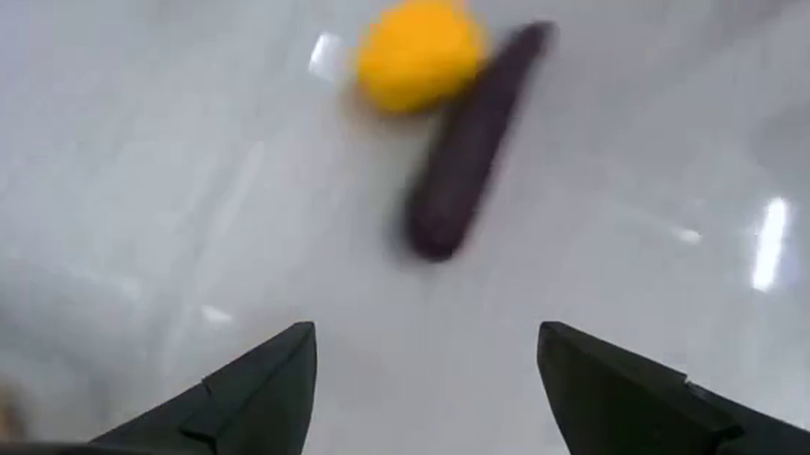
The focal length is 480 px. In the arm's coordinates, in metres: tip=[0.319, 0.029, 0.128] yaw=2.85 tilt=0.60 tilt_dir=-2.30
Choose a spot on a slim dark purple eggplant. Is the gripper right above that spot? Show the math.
Slim dark purple eggplant: pixel (451, 184)
Where the gripper would land: (334, 356)
Offset right in the picture ≈ 0.046 m
Offset up in the picture ≈ 0.079 m
Picture right, in the arm's axes = (cos(yaw), sin(yaw)) = (cos(2.85), sin(2.85)) = (-0.958, 0.287)
Picture up, in the arm's axes = (-sin(yaw), cos(yaw)) = (-0.287, -0.958)
Move = offset right × picture right + offset up × picture up = 0.046 × (-0.958, 0.287) + 0.079 × (-0.287, -0.958) = (-0.067, -0.062) m
New position = tip + move = (0.319, 0.029) + (-0.067, -0.062) = (0.252, -0.033) m
Length of the move = √((-0.067)² + (-0.062)²) = 0.091 m
Lined up (within 0.02 m)? 0.091 ≥ 0.02, so no
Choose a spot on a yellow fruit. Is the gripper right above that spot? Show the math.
Yellow fruit: pixel (421, 52)
Where the gripper would land: (334, 356)
Offset right in the picture ≈ 0.029 m
Offset up in the picture ≈ 0.136 m
Picture right, in the arm's axes = (cos(yaw), sin(yaw)) = (cos(2.85), sin(2.85)) = (-0.958, 0.287)
Picture up, in the arm's axes = (-sin(yaw), cos(yaw)) = (-0.287, -0.958)
Move = offset right × picture right + offset up × picture up = 0.029 × (-0.958, 0.287) + 0.136 × (-0.287, -0.958) = (-0.067, -0.122) m
New position = tip + move = (0.319, 0.029) + (-0.067, -0.122) = (0.252, -0.093) m
Length of the move = √((-0.067)² + (-0.122)²) = 0.139 m
Lined up (within 0.02 m)? 0.139 ≥ 0.02, so no
